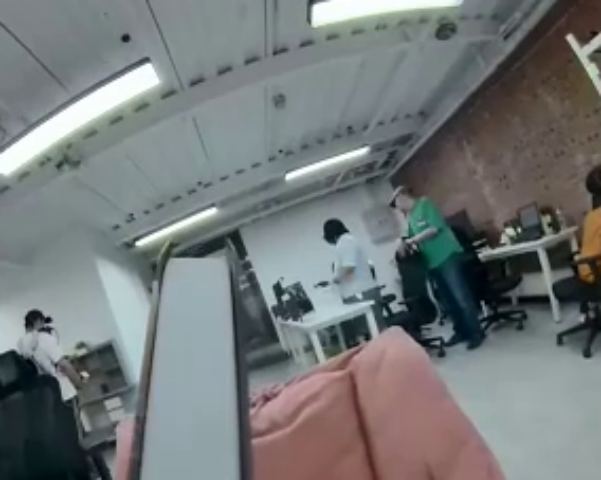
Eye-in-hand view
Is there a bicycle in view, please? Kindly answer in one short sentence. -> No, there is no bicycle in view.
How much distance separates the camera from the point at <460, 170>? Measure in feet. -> 15.8
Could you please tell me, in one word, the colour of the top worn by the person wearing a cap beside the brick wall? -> Green
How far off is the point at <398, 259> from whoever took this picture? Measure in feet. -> 12.3
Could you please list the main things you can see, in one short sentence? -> I can see several people, office chairs, desks, a laptop, shelves, ceiling lights, a brick wall, a pink padded item and a pale upright object up close.
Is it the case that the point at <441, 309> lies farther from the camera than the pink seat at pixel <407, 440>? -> yes
